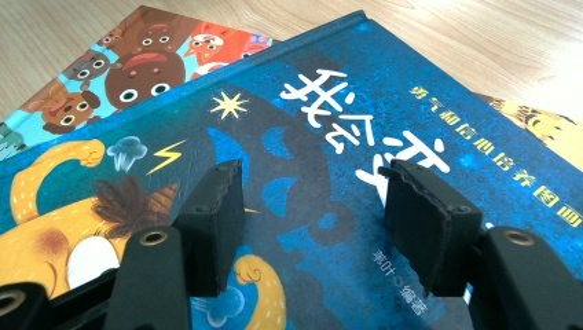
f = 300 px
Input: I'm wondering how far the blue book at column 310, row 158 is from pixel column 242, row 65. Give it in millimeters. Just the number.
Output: 65
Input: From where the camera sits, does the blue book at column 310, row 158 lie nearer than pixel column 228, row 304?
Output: No.
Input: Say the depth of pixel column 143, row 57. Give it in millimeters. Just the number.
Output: 167
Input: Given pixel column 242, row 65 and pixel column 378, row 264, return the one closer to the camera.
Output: pixel column 378, row 264
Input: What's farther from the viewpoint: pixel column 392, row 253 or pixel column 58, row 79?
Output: pixel column 58, row 79
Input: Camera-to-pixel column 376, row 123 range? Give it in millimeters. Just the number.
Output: 131
